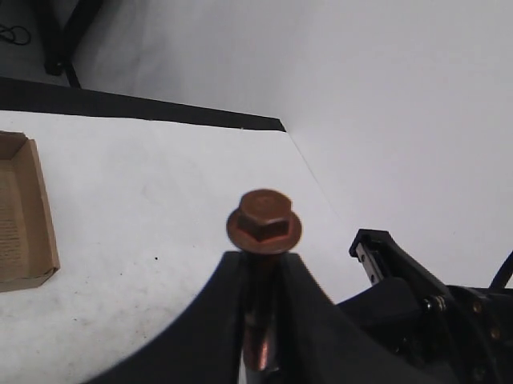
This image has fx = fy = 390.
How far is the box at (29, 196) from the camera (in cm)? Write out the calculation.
Actual span ≈ 15.1 cm
Opposite edges: (29, 139), (29, 287)
Span in the image = 287 - 139 = 148 px
Depth = focal length * actual span / span in the image = 390 * 15.1 / 148 = 39.8 cm
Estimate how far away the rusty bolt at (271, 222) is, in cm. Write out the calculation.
Actual span ≈ 1.9 cm
Opposite edges: (228, 222), (300, 222)
Span in the image = 300 - 228 = 72 px
Depth = focal length * actual span / span in the image = 390 * 1.9 / 72 = 10.3 cm
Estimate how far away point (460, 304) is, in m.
0.171
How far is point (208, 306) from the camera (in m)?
0.084
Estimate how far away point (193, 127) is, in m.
0.683
